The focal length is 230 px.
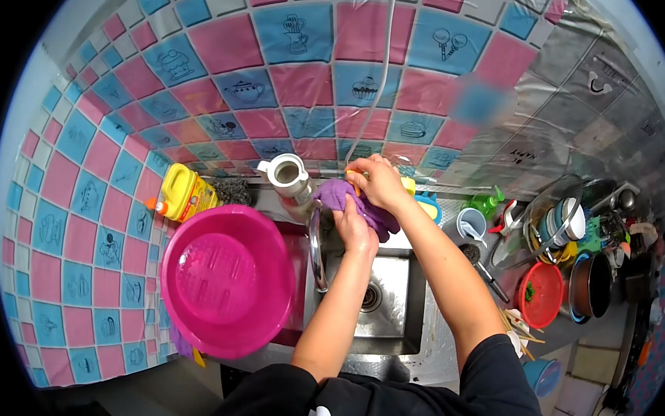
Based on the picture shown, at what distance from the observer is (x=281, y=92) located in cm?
33.6

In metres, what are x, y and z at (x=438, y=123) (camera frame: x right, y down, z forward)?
(0.194, -0.159, 0.379)

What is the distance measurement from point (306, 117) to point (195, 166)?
0.423m

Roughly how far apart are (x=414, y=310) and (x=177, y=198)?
0.843 meters

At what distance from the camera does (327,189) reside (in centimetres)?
42.9

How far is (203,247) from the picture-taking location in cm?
65.5

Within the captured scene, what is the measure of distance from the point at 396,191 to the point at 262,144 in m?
0.326

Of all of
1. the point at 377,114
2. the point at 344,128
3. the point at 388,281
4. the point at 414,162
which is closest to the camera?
the point at 377,114

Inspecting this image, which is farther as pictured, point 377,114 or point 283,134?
point 283,134

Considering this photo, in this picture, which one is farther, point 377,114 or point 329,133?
point 329,133

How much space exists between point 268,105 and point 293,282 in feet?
1.686

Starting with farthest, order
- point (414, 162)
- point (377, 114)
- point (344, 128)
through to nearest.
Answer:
point (414, 162), point (344, 128), point (377, 114)

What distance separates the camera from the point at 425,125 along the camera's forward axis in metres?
0.391

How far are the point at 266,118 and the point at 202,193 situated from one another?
1.173 ft

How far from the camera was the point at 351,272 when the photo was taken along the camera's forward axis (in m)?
0.369

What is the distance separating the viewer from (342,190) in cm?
42.2

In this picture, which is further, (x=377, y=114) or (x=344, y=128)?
(x=344, y=128)

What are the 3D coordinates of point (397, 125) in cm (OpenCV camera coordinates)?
(11.8, -15.4, 40.3)

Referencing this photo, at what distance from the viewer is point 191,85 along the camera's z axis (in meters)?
0.301

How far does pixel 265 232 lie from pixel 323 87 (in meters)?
0.461

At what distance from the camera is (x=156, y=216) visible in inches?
22.27

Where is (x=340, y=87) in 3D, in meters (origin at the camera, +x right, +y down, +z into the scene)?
(0.010, -0.183, 0.321)

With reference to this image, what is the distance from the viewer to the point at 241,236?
70.1 centimetres
